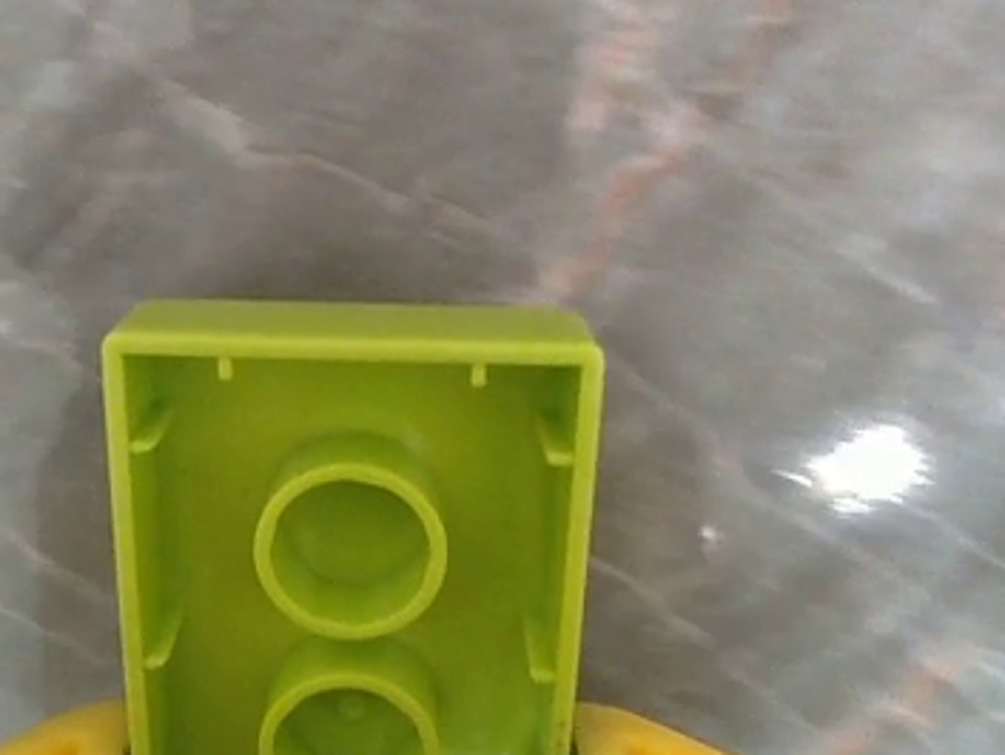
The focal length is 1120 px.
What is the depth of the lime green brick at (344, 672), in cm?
8.0
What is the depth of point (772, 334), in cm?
8.8
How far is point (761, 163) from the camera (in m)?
0.084
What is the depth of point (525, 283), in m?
0.087
